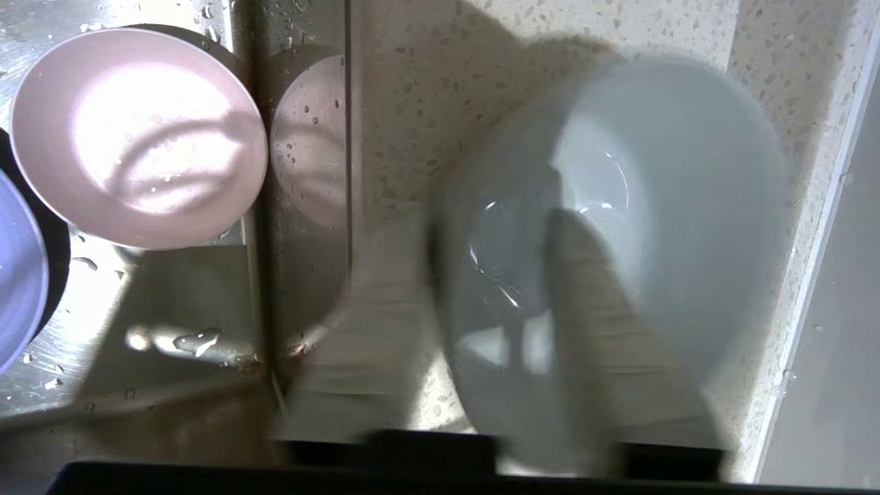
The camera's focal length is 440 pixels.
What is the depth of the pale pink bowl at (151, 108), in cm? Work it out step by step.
Physical span: about 13.5 cm
Endpoints: (101, 236), (178, 39)
Apparent span = sqrt((178 - 101)^2 + (236 - 39)^2) = 212 px
Depth = focal length * physical span / apparent span = 440 * 13.5 / 212 = 28.0 cm
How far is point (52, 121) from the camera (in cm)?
26.3
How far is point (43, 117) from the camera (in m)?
0.261
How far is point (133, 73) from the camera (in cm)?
27.1
